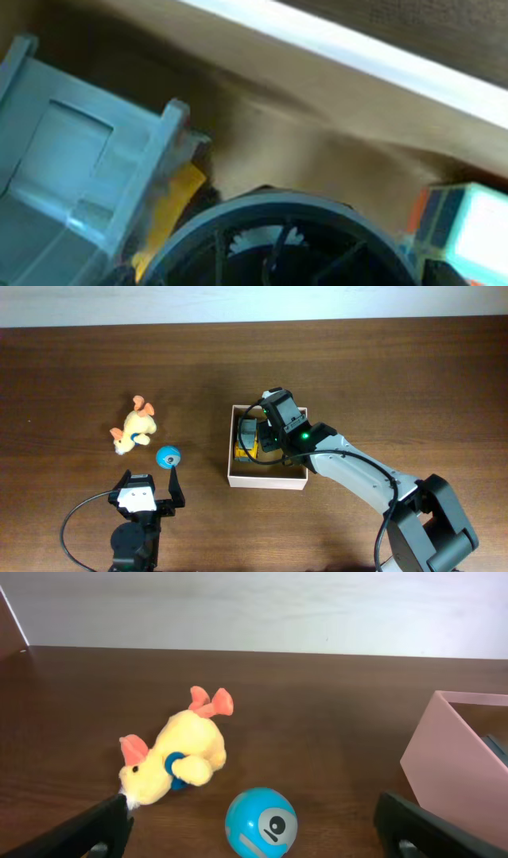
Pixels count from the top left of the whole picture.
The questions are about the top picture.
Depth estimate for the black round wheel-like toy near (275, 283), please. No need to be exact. Somewhere near 0.09 m.
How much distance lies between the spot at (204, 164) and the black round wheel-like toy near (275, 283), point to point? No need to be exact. approx 0.09 m
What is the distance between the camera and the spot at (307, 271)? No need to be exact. Roughly 0.09 m.
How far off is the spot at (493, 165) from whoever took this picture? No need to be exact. It's roughly 0.12 m from the lens.
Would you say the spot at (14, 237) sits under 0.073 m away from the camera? no
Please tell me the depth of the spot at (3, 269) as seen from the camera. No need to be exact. About 0.11 m from the camera.
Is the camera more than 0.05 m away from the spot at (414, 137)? yes
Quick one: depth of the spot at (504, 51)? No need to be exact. The depth is 0.18 m.
